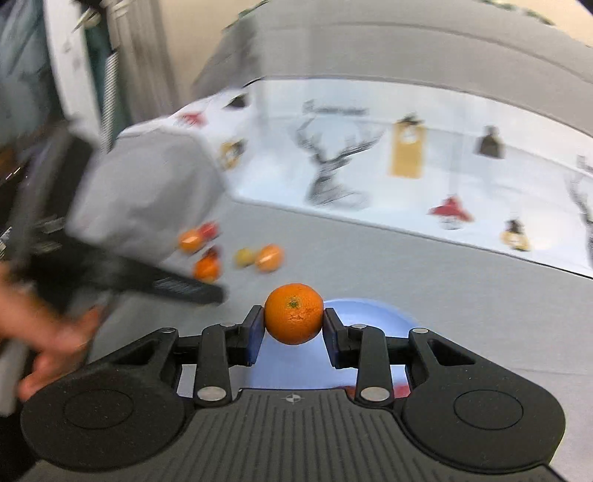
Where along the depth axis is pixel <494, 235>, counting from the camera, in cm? 40.3
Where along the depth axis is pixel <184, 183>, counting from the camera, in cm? 44.8
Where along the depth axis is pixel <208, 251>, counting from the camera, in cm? 42.8
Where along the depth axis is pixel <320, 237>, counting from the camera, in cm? 45.4
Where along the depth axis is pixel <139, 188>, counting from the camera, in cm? 37.4
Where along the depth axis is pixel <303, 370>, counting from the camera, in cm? 28.8
